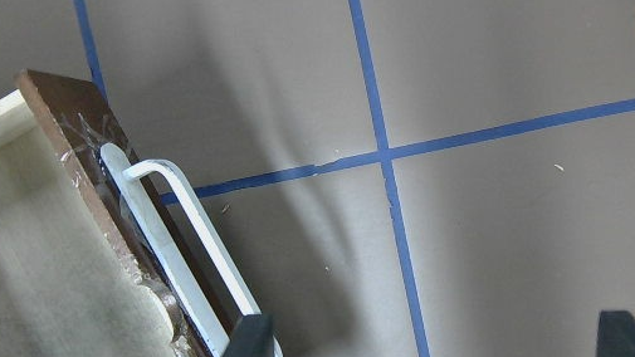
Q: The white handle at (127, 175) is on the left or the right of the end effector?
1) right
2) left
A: 2
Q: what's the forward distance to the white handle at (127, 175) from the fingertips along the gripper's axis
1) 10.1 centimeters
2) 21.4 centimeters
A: 2
